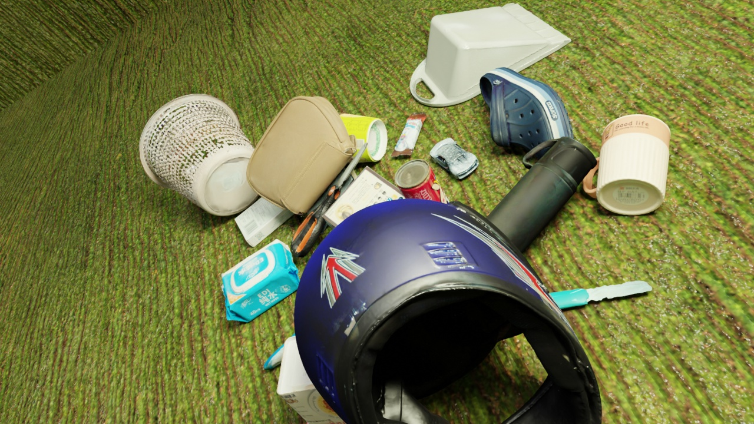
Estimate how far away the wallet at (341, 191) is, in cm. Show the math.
Endpoints: (353, 171), (322, 233)
Real span ≈ 12.4 cm
Span in the image = sqrt((353 - 322)^2 + (233 - 171)^2) = 69 px
Focal length ≈ 540 px
Distance = focal length * real span / span in the image = 540 * 12.4 / 69 = 97.0 cm
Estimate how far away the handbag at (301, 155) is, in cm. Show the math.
Endpoints: (334, 108), (262, 197)
Real span ≈ 20.2 cm
Span in the image = sqrt((334 - 262)^2 + (197 - 108)^2) = 114 px
Distance = focal length * real span / span in the image = 540 * 20.2 / 114 = 95.7 cm
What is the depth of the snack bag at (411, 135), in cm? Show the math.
Endpoints: (419, 113), (400, 156)
Real span ≈ 8.7 cm
Span in the image = sqrt((419 - 400)^2 + (156 - 113)^2) = 47 px
Distance = focal length * real span / span in the image = 540 * 8.7 / 47 = 100.0 cm
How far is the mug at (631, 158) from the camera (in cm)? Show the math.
Endpoints: (627, 115), (627, 215)
Real span ≈ 13.2 cm
Span in the image = 215 - 115 = 100 px
Distance = focal length * real span / span in the image = 540 * 13.2 / 100 = 71.3 cm
